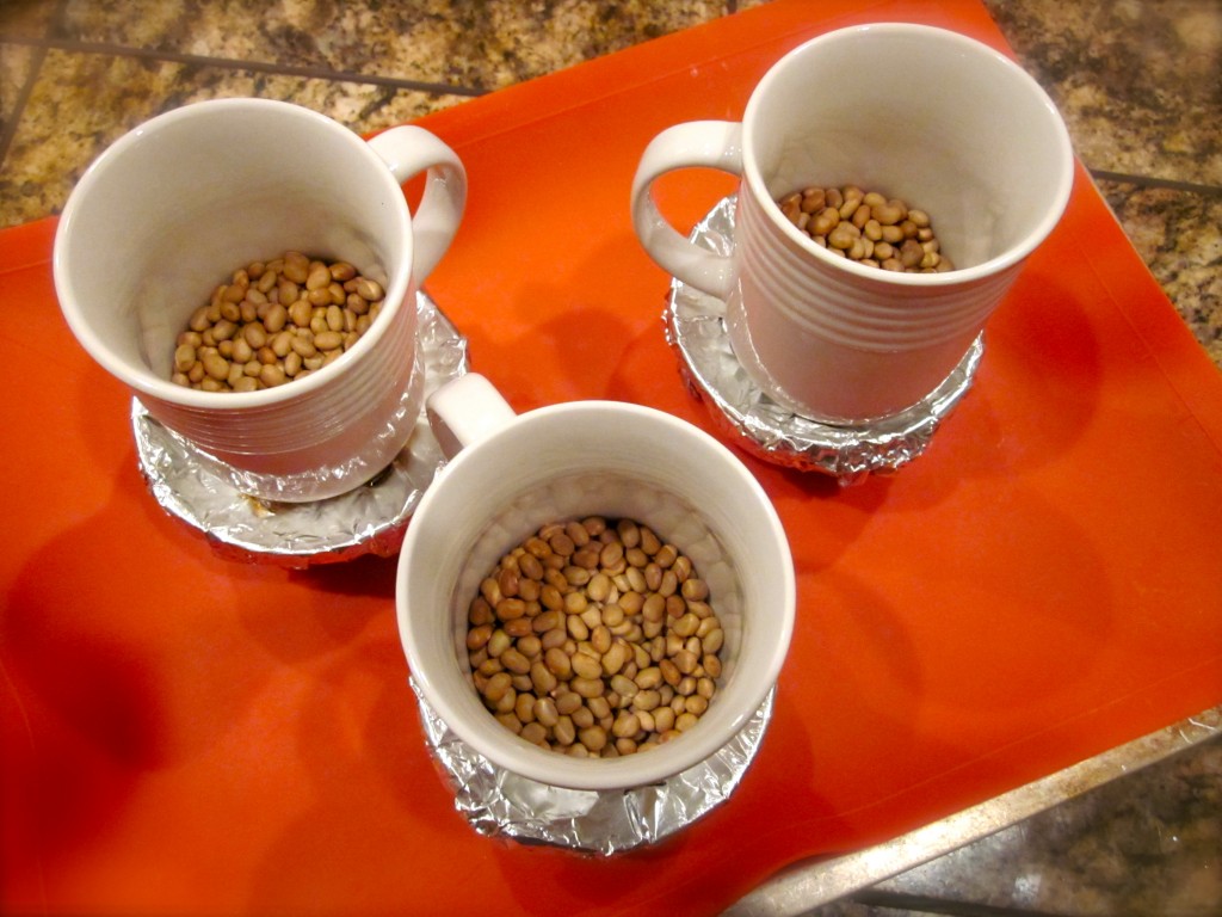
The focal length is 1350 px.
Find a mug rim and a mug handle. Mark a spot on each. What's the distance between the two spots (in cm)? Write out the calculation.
Mug rim: at (563, 763), depth ~ 30.9 cm
Mug handle: at (653, 221), depth ~ 38.4 cm
Offset in the image plane ~ 13.9 cm
Depth offset = 38.4 - 30.9 = 7.5 cm
Straight-line distance = sqrt(offset in the image plane**2 + depth offset**2) = sqrt(13.9**2 + 7.5**2) = 15.8 cm
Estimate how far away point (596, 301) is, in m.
0.46
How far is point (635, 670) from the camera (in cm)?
36.3
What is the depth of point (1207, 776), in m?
0.41
